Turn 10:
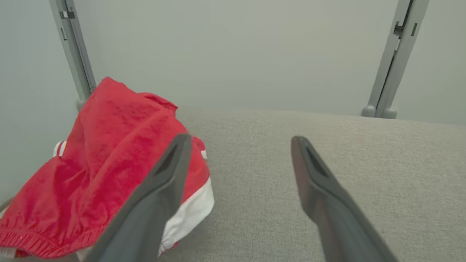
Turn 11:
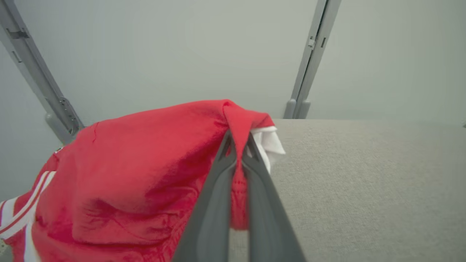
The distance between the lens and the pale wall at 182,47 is 613 mm.
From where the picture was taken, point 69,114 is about 753 mm away.
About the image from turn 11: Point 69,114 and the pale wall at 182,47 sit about 598 mm from each other.
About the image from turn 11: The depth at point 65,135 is 668 mm.
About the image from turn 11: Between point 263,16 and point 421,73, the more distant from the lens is point 421,73.
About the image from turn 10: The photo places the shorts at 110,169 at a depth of 228 mm.
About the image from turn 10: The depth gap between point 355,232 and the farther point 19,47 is 498 mm.
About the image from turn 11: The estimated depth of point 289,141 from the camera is 377 mm.
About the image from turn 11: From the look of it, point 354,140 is 388 mm from the camera.
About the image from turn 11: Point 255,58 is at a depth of 653 mm.
